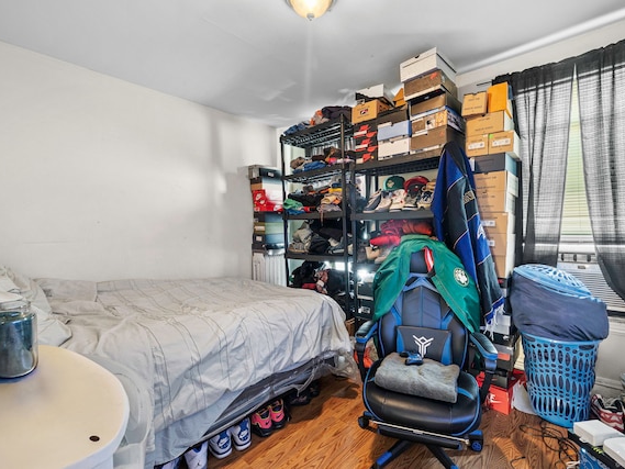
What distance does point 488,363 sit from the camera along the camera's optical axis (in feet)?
4.28

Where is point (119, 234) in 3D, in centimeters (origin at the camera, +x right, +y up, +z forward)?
(-170, 0, 263)

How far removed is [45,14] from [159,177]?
1.31m

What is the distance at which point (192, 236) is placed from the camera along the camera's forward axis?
3.10m

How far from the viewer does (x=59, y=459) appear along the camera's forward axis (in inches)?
17.6

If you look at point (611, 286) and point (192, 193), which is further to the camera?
point (192, 193)

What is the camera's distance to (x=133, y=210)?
8.91ft

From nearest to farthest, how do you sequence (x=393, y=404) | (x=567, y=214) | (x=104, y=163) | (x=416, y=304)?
(x=393, y=404)
(x=416, y=304)
(x=567, y=214)
(x=104, y=163)

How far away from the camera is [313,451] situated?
1.60 m

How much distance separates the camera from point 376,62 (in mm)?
2313

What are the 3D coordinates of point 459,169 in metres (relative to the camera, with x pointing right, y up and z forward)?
(0.93, 0.41, 1.82)

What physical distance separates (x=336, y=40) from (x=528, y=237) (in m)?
2.00

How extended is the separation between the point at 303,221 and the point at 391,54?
1890 mm

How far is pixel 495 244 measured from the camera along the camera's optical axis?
6.45ft

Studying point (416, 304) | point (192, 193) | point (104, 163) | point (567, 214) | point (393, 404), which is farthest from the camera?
point (192, 193)

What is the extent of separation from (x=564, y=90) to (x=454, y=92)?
0.71 meters

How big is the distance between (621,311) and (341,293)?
2.03 m

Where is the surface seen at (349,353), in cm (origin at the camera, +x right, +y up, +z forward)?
(27, -86, 211)

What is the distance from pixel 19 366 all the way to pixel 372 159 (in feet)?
7.67

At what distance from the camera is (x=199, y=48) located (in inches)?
85.5

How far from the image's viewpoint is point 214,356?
149 cm

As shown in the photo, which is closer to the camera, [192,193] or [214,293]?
[214,293]

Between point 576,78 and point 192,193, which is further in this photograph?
point 192,193
